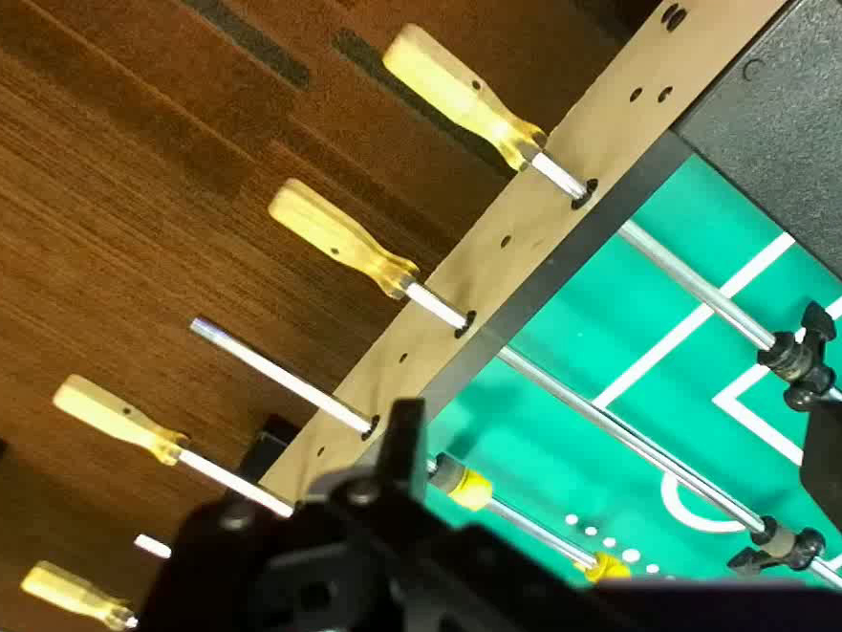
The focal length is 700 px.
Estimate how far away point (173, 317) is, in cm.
162.3
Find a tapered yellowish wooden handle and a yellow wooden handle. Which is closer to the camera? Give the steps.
Tapered yellowish wooden handle: at (83, 400), depth ≈ 63.5 cm
Yellow wooden handle: at (420, 60), depth ≈ 46.9 cm
Compare the depths: 46.9 < 63.5
Answer: yellow wooden handle
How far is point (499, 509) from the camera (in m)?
0.730
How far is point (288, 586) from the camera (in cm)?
11.1
